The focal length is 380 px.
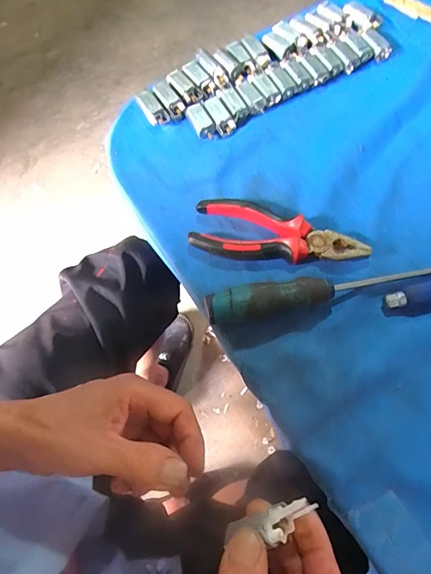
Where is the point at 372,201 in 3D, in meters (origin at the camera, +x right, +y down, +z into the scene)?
(0.150, -0.082, 0.363)

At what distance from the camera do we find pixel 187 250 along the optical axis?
13.81 inches

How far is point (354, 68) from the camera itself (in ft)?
1.377

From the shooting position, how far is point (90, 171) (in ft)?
3.798

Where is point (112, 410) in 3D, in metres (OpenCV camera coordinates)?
(-0.072, 0.086, 0.265)

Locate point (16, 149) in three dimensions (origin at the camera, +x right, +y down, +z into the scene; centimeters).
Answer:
(-62.6, -43.3, 119.6)

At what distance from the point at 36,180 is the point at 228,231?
40.22 inches

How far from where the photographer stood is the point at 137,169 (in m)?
0.383

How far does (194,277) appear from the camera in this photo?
34.7cm

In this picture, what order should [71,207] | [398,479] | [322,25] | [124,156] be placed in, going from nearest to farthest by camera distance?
[398,479]
[124,156]
[322,25]
[71,207]

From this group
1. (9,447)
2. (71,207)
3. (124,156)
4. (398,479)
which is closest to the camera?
(9,447)

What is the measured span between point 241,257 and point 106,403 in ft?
0.545

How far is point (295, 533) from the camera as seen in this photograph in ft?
0.756

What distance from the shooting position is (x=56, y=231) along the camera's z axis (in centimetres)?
125.9

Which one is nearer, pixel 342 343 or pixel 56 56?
pixel 342 343

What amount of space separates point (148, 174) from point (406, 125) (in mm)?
270

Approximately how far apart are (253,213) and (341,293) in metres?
0.106

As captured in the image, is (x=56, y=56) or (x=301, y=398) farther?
(x=56, y=56)

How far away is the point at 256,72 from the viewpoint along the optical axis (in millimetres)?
414

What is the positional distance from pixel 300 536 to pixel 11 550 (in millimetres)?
222

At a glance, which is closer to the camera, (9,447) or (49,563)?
(9,447)

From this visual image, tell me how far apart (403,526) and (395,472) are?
0.035 m

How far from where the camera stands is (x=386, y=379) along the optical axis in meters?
0.302
